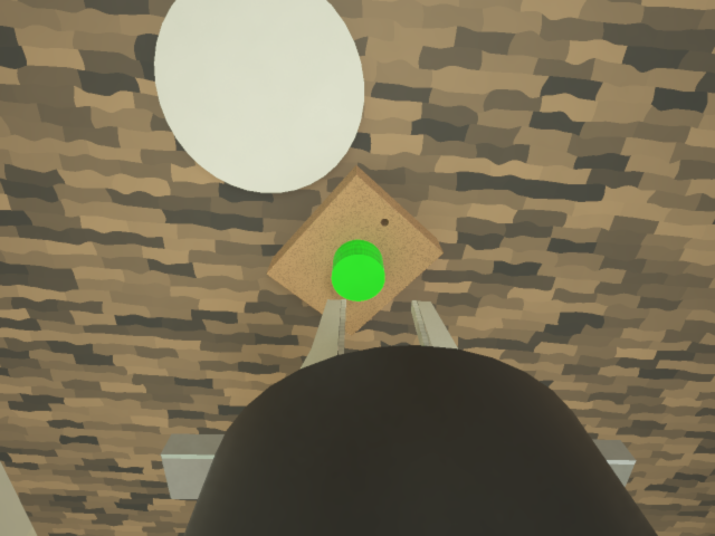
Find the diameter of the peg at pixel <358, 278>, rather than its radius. ~27 millimeters
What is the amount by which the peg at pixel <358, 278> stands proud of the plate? ~18 millimeters
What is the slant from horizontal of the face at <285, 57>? ~0 deg
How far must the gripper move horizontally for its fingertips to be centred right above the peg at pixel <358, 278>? ~19 millimeters
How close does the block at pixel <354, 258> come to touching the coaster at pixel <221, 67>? ~8 millimeters
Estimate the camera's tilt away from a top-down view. ~28 deg
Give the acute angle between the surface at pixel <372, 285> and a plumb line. ~90 deg
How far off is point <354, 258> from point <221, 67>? ~107 millimeters
